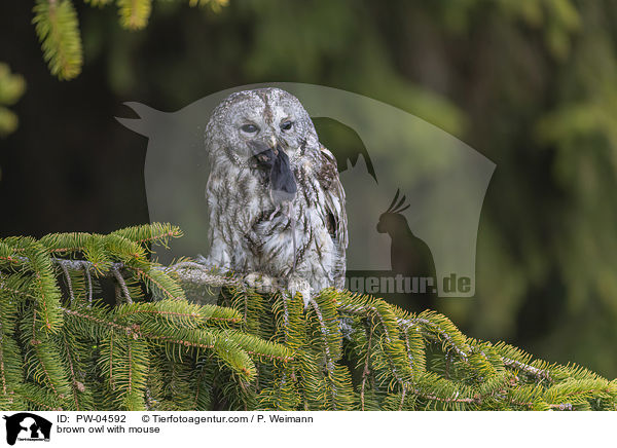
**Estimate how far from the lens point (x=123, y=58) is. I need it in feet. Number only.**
6.8

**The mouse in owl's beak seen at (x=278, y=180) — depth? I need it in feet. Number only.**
4.6

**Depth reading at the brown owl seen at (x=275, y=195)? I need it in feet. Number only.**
4.7

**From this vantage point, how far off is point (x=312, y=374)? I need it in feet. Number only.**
4.4

